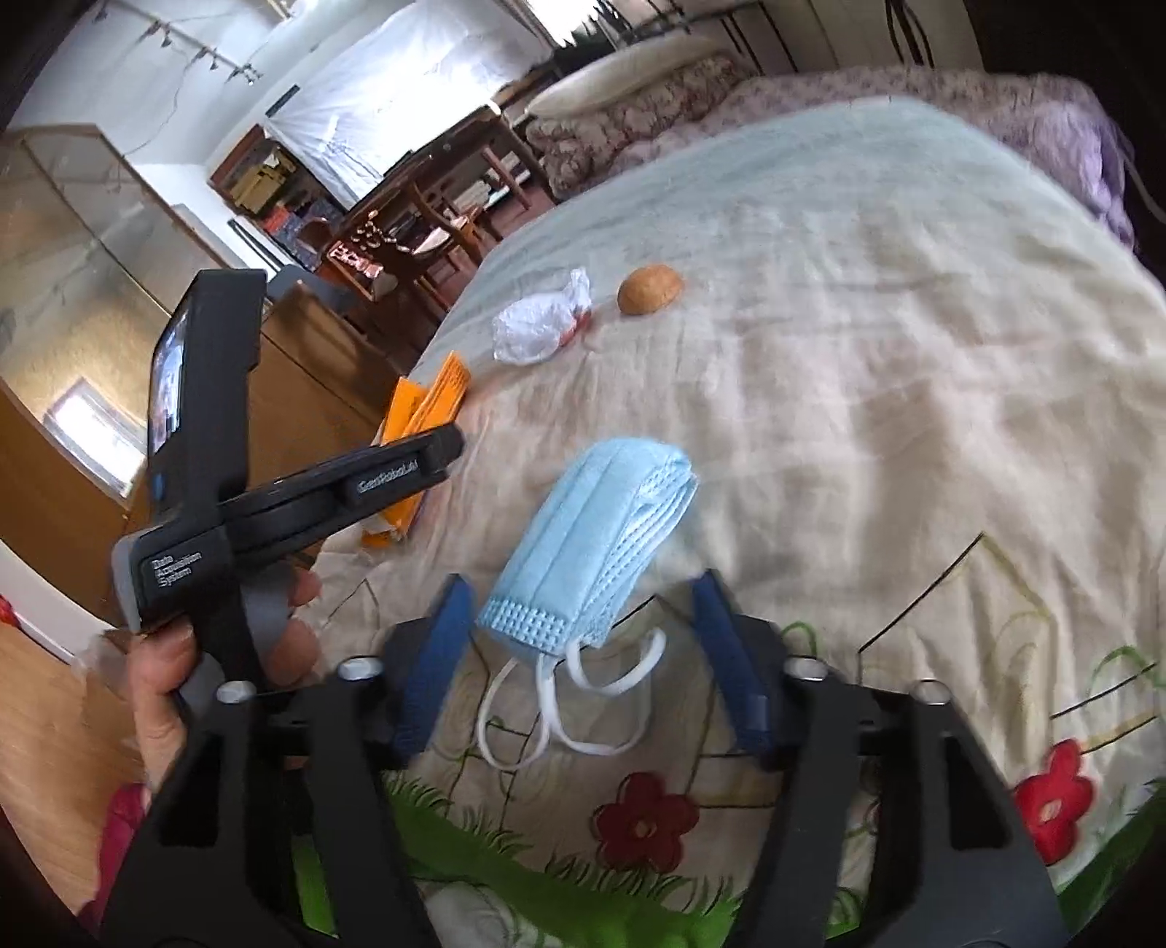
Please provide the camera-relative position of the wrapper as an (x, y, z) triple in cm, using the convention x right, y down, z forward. -2.1, -6.7, 20.3
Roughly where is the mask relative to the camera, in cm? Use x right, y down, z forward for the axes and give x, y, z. 0.3, 2.0, 11.2
